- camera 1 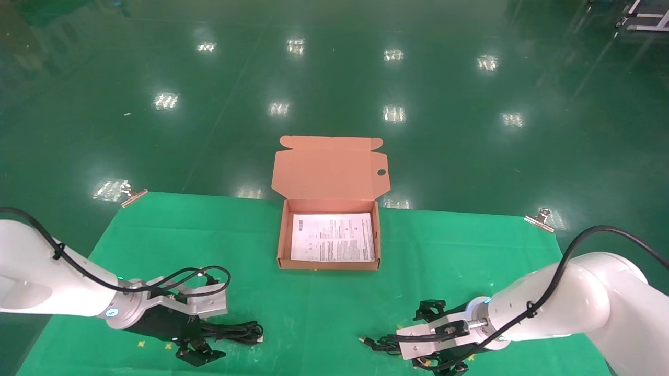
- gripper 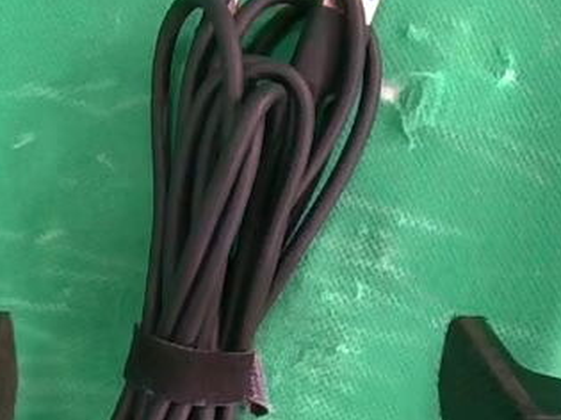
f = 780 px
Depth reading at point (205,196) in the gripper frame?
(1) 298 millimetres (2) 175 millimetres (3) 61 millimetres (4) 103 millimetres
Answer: (2)
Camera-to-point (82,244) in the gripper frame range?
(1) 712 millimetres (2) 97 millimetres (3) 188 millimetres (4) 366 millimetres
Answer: (3)
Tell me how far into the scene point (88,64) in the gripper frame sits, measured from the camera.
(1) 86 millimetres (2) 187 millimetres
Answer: (2)
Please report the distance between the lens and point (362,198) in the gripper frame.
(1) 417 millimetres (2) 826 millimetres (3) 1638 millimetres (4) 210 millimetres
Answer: (4)
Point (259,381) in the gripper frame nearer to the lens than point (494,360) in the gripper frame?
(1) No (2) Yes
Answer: (1)
